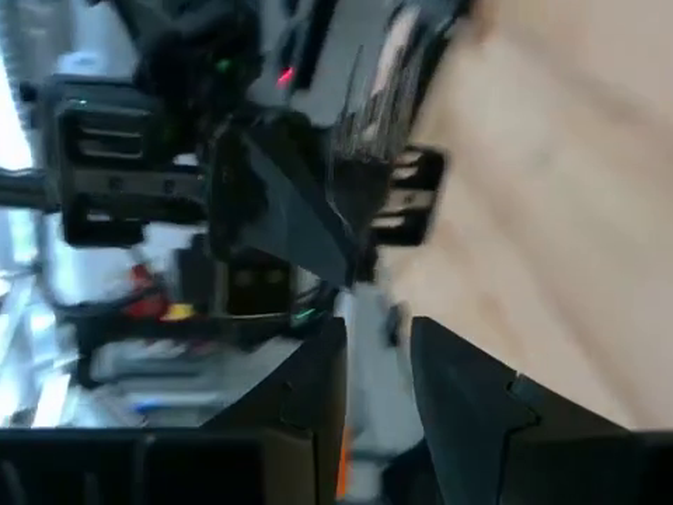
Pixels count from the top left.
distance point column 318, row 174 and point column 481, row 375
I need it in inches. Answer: 4.7 in.
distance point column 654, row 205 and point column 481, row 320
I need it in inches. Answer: 7.1 in.
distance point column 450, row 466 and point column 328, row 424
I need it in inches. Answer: 1.1 in.
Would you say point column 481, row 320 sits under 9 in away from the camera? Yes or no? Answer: No.
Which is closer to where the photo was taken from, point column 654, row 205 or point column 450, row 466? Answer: Point column 450, row 466.
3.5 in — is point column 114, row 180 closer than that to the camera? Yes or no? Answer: No.
